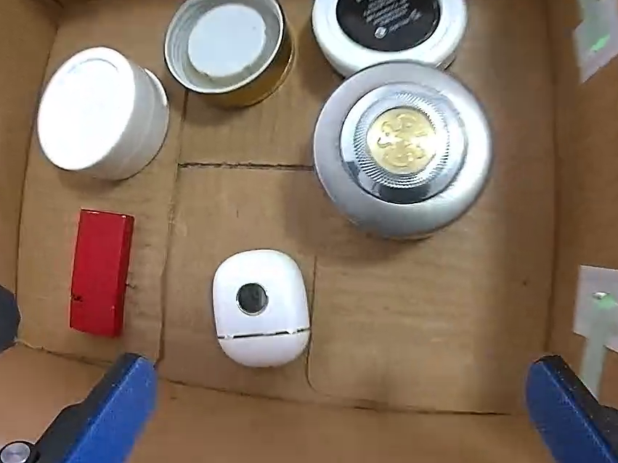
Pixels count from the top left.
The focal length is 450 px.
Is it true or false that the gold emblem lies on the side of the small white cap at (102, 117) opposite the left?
true

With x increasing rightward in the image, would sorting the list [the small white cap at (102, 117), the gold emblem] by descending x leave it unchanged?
no

